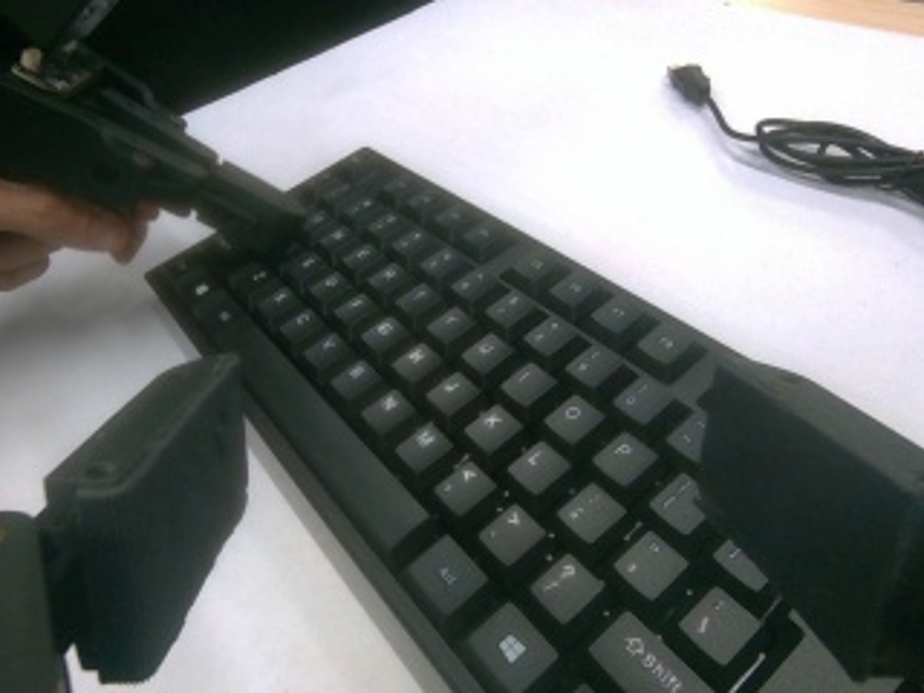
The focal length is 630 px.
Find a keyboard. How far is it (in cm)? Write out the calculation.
Position in the image: (477, 388)
Edge pixels: (382, 594), (721, 344)
Size in pixels = sqrt((721 - 382)^2 + (594 - 344)^2) = 421 px
True size: about 12.6 cm
Depth = focal length * true size / size in pixels = 630 * 12.6 / 421 = 18.9 cm
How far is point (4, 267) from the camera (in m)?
0.26
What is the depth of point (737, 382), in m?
0.09
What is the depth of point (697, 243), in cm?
25.8
